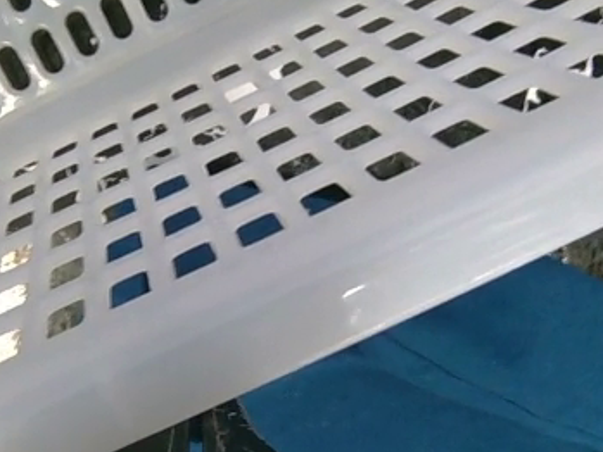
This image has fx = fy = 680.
Does the camera see the point at (481, 228) from a shorter distance than the point at (194, 90)? Return a boolean.
=> True
What depth does the camera see the point at (113, 156) at?
=> Close to 16.6 cm.
Checking: how far is the point at (391, 278) from my camera right now?
=> It's roughly 9.6 cm from the lens.
Need the farther of the point at (342, 389) and the point at (90, 71) from the camera.
=> Looks like the point at (342, 389).
